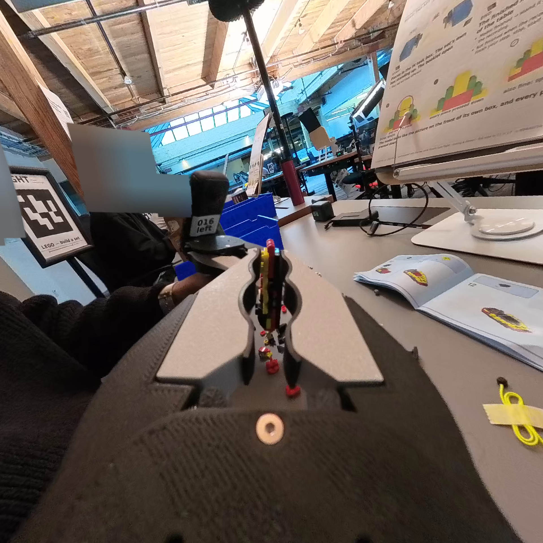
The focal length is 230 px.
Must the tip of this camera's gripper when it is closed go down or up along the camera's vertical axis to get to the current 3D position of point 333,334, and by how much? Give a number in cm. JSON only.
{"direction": "down", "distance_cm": 3.6}

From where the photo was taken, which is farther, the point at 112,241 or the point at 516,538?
the point at 112,241

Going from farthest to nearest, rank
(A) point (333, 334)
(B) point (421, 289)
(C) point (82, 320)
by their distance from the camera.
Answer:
(C) point (82, 320) > (B) point (421, 289) > (A) point (333, 334)

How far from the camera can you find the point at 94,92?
3.983m

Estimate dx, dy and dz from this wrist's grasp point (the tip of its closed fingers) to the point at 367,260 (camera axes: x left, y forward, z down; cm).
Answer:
(-18.9, 29.5, -0.6)

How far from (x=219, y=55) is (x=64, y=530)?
20.317ft

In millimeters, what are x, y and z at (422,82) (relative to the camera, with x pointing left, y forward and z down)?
(-231, 349, -290)

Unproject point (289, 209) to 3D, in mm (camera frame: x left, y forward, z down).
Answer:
(-89, 1107, -303)

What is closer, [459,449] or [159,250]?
[459,449]

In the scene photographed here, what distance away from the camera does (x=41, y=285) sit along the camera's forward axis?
10.867 ft

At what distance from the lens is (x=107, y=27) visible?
3219 mm

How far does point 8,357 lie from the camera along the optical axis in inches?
9.52

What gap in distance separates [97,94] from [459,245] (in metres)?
5.936

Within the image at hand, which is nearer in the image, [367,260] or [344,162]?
[367,260]

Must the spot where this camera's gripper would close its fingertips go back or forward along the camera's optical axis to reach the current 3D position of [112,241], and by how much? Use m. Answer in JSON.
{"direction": "forward", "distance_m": 0.933}

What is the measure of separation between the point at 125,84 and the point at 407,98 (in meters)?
6.216

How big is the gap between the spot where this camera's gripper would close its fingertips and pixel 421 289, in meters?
0.250

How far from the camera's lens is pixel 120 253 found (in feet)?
3.641

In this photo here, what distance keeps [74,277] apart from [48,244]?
4.257 meters

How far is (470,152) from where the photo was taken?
297 mm

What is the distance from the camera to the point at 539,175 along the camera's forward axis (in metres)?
1.479

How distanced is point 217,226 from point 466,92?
1.201 feet

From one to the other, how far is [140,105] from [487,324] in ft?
21.284

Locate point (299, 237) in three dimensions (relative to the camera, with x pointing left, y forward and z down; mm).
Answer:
(-91, 748, -113)

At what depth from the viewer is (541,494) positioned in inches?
5.26

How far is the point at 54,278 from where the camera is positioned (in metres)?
3.582

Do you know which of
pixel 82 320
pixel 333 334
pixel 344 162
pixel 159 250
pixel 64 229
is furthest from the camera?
pixel 344 162
